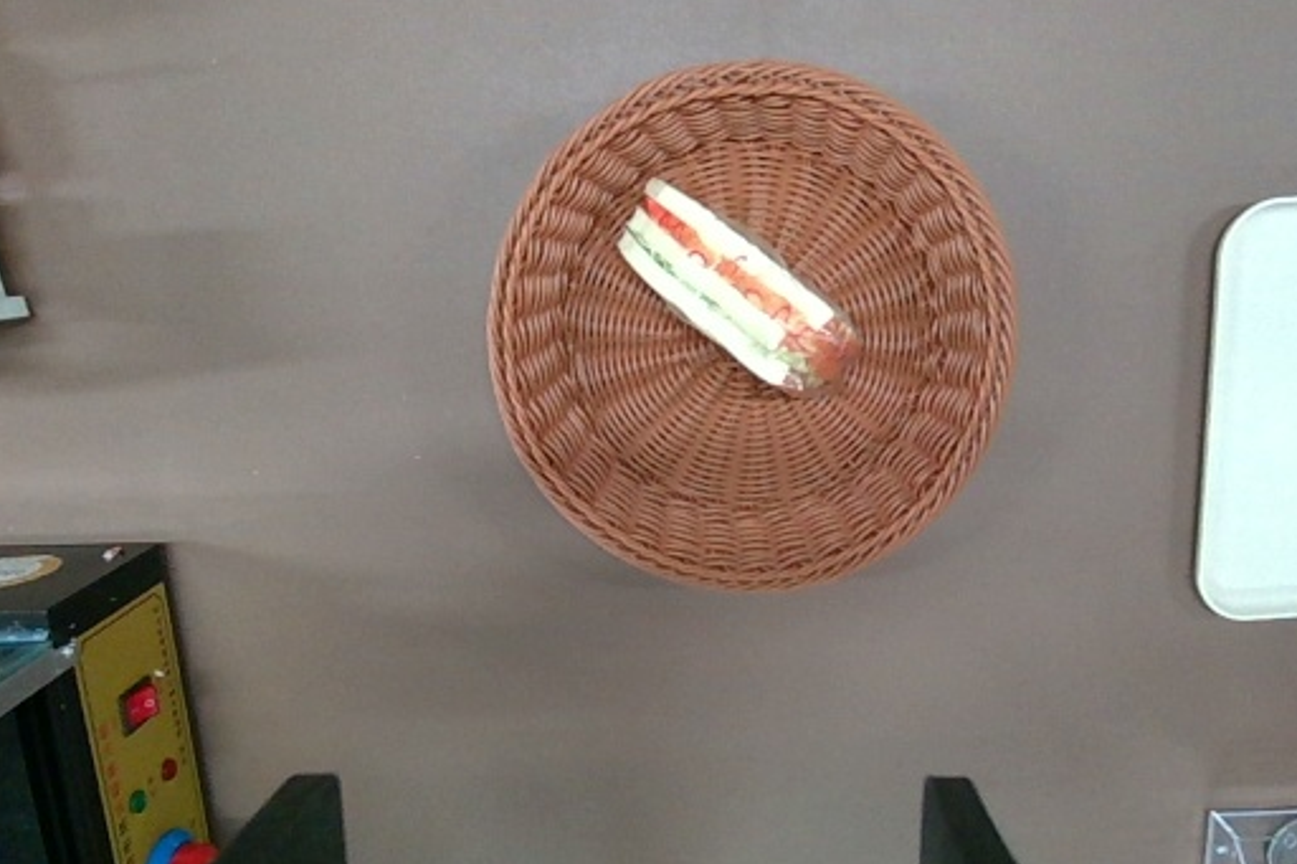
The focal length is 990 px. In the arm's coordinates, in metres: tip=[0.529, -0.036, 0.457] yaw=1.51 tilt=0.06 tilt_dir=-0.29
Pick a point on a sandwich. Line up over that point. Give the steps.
Sandwich: pixel (733, 282)
Going straight down, the gripper lands at: (698, 400)
Error right in the image ≈ 0.021 m
Error up in the image ≈ 0.073 m
Image right, in the arm's axes = (cos(yaw), sin(yaw)) = (cos(1.51), sin(1.51)) = (0.061, 0.998)
Image up, in the arm's axes = (-sin(yaw), cos(yaw)) = (-0.998, 0.061)
Move = error right × image right + error up × image up = 0.021 × (0.061, 0.998) + 0.073 × (-0.998, 0.061) = (-0.072, 0.025) m
Target = tip + move = (0.529, -0.036) + (-0.072, 0.025) = (0.457, -0.011) m
Length of the move = √((-0.072)² + 0.025²) = 0.076 m
Lined up already (within 0.02 m)? 0.076 ≥ 0.02, so no
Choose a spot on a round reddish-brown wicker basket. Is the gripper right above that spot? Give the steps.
Round reddish-brown wicker basket: pixel (657, 490)
Going straight down, the gripper lands at: (698, 400)
Error right in the image ≈ -0.026 m
Error up in the image ≈ -0.054 m
Image right, in the arm's axes = (cos(yaw), sin(yaw)) = (cos(1.51), sin(1.51)) = (0.061, 0.998)
Image up, in the arm's axes = (-sin(yaw), cos(yaw)) = (-0.998, 0.061)
Move = error right × image right + error up × image up = -0.026 × (0.061, 0.998) + (-0.054) × (-0.998, 0.061) = (0.052, -0.029) m
Target = tip + move = (0.529, -0.036) + (0.052, -0.029) = (0.581, -0.065) m
Length of the move = √(0.052² + (-0.029)²) = 0.060 m
Lined up (within 0.02 m)? 0.060 ≥ 0.02, so no
